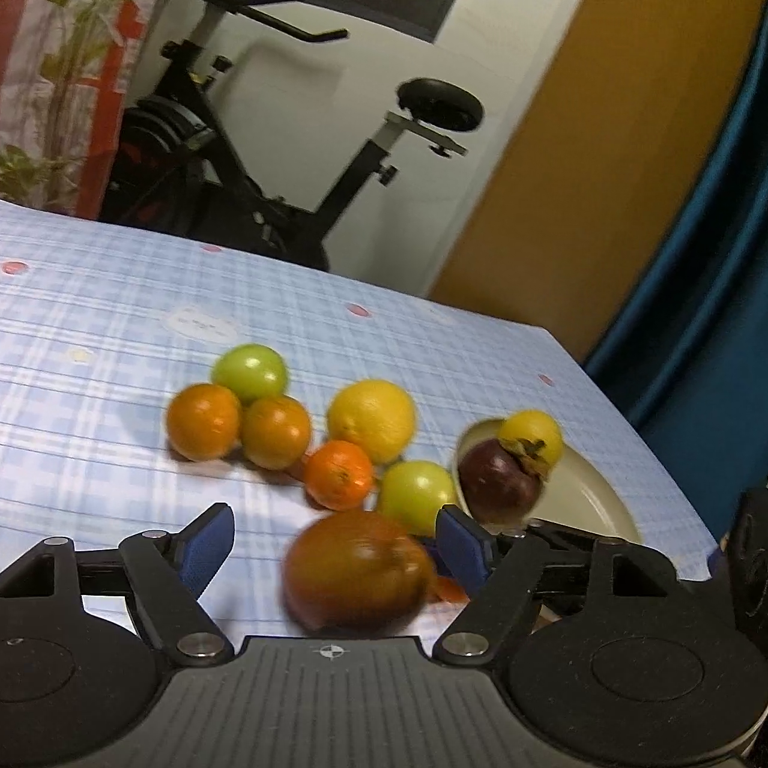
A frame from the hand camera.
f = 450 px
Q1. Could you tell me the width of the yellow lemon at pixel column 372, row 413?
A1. Approx. 5.1 cm

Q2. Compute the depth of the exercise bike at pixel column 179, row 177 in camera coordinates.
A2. Approx. 97.5 cm

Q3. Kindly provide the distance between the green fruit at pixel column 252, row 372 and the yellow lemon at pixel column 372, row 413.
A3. Approx. 7.2 cm

